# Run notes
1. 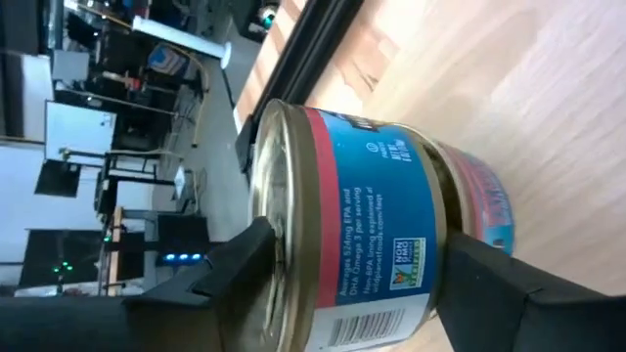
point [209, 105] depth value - 3.5 m
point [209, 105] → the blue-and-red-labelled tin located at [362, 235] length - 3.7 m
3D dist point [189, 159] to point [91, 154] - 1.0 m
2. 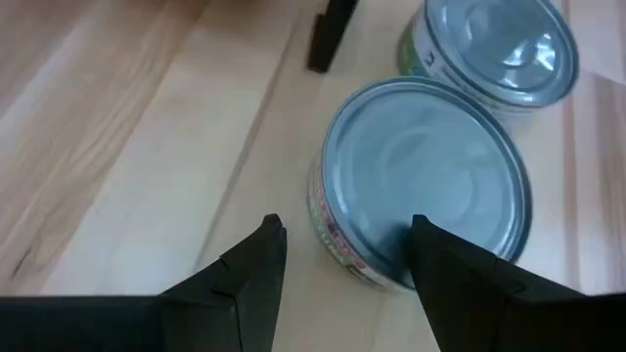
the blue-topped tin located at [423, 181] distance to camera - 0.1 m
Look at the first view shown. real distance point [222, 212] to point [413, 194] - 2.9 m
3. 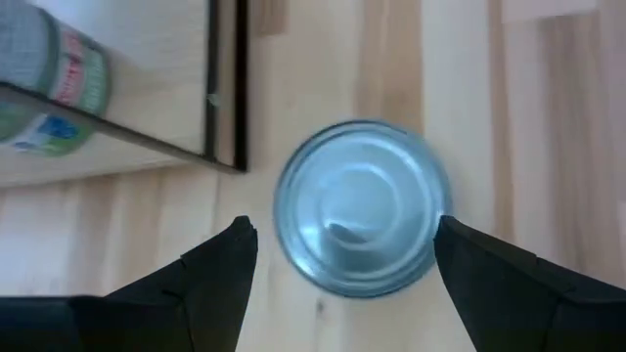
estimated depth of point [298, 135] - 0.2 m
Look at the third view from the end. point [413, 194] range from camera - 0.1 m
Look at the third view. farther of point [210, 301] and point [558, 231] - point [558, 231]
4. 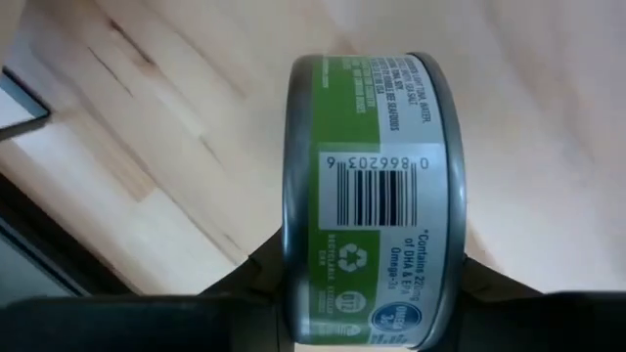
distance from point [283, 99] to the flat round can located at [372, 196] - 0.1 m
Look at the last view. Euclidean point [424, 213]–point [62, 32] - 0.2 m
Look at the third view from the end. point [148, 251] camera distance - 0.1 m
